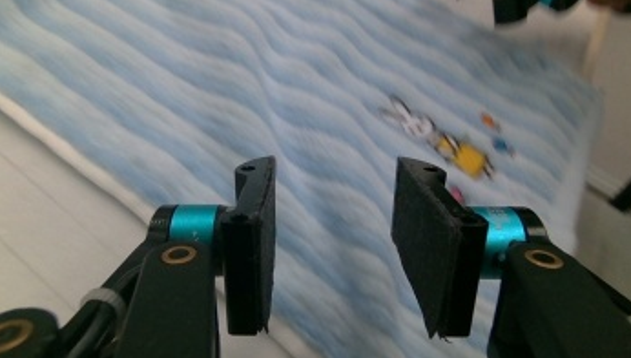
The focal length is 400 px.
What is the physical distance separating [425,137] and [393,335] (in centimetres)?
10.2

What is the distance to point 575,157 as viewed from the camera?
21.6 cm

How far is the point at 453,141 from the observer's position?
0.668 ft

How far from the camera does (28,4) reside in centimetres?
19.7

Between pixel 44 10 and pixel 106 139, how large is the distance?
0.100 metres

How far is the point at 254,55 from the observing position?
21.0 centimetres

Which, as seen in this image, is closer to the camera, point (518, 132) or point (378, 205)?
point (378, 205)

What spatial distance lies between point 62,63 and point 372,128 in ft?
0.489

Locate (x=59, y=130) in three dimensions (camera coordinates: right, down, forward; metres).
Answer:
(-0.104, -0.020, 0.154)

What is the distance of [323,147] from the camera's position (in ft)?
0.595

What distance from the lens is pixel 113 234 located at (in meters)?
0.135

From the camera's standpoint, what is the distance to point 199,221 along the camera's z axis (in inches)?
3.07

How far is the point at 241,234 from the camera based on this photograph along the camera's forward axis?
0.239ft

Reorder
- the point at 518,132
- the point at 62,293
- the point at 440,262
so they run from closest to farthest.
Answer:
the point at 440,262 → the point at 62,293 → the point at 518,132

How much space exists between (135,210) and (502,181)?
16.4 centimetres

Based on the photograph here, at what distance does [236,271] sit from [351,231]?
88 millimetres

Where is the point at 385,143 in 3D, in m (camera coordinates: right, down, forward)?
(0.033, -0.017, 0.192)

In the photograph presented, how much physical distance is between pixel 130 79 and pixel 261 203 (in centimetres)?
13.4

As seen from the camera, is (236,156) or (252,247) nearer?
(252,247)

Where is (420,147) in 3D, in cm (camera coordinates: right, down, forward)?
(5.1, -1.6, 19.6)

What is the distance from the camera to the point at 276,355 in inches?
4.89

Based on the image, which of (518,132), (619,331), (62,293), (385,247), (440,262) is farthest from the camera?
(518,132)

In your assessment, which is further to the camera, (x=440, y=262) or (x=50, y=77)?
(x=50, y=77)
